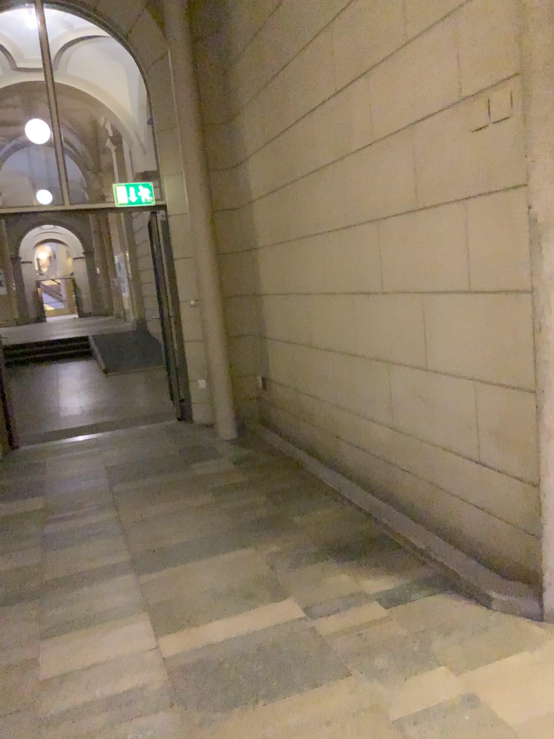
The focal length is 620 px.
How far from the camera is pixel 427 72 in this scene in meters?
2.81

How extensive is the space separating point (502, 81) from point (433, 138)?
51 centimetres

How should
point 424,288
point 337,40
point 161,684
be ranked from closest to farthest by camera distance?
point 161,684 < point 424,288 < point 337,40

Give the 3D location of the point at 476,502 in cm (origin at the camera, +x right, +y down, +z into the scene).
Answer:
(95, 67, 292)

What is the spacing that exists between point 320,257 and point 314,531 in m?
1.83

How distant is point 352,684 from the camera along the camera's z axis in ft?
6.87

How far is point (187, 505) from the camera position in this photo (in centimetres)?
392

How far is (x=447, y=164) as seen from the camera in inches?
109

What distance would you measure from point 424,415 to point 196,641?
160 cm

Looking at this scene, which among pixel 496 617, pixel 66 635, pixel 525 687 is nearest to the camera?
pixel 525 687

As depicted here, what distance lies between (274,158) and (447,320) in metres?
2.38

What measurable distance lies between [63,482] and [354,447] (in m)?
2.17

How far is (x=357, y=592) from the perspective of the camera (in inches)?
106

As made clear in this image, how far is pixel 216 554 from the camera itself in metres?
3.18

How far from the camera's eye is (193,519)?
3676 millimetres

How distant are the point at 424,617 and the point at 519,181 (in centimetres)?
173

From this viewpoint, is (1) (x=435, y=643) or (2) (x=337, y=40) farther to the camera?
(2) (x=337, y=40)

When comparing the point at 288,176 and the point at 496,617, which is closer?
the point at 496,617

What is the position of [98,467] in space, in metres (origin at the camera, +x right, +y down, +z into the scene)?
(-1.40, 0.84, 4.85)

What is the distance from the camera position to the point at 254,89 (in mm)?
4953

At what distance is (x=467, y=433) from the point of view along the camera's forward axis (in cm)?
292

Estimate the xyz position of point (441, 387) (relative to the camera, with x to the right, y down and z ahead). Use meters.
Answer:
(0.83, 0.13, 3.07)

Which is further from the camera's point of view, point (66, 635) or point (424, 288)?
point (424, 288)
